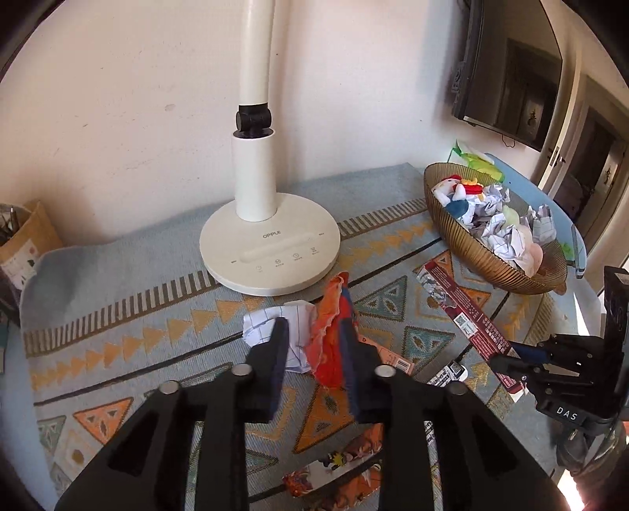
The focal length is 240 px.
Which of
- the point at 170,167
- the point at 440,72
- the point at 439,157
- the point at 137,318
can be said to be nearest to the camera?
the point at 137,318

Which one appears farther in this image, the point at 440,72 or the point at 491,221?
the point at 440,72

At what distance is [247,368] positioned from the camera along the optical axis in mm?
78

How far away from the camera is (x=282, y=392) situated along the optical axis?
0.167 meters

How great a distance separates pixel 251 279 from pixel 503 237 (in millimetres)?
281

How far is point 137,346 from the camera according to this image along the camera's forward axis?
17.1 centimetres

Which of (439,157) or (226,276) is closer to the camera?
(226,276)

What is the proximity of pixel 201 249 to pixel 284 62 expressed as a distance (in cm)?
24.4

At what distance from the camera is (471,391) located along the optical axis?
2.31 inches

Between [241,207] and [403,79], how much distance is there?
343 millimetres

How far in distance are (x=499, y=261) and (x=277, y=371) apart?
24.0cm

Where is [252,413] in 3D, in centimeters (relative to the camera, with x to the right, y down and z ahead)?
(-1.9, 4.8, 6.5)

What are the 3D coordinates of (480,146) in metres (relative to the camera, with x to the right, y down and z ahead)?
(0.530, -0.366, 0.558)

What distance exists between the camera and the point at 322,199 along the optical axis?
0.343m

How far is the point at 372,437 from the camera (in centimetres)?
13.1

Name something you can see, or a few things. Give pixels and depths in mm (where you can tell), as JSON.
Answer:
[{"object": "white lamp", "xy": [267, 244], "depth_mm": 250}, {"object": "red-orange snack packet", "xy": [334, 334]}, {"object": "crumpled white paper", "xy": [299, 327]}]

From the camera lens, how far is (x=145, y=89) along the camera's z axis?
0.524ft

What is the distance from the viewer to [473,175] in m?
0.355
